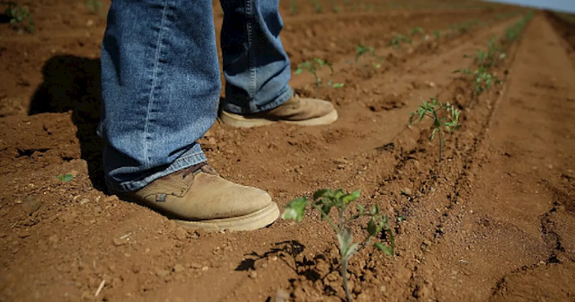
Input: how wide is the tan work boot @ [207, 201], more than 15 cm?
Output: no
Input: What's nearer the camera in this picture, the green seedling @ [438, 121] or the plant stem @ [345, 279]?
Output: It looks like the plant stem is nearer.
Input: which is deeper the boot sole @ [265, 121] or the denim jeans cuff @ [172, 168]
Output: That would be the boot sole.
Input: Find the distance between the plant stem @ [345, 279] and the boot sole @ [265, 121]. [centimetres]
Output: My estimate is 53.8 cm.
